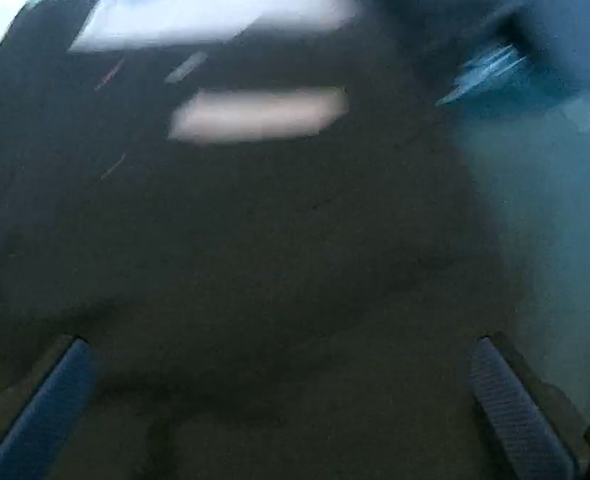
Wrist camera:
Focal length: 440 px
Pixel <262, 87> is farther from the camera than pixel <328, 468> by 0.06 m.
Pixel <77, 24> is farther from the camera than pixel <489, 313> by 0.08 m.
The camera is separated from pixel <383, 432> by 0.14 m.
The distance separating pixel <489, 313> and pixel <383, 432> is roughly 0.06 m.
From the viewpoint of this photo, pixel <289, 373> is 0.15 m away.
The Euclidean distance from pixel <262, 87> to pixel <365, 436> measures 0.16 m.
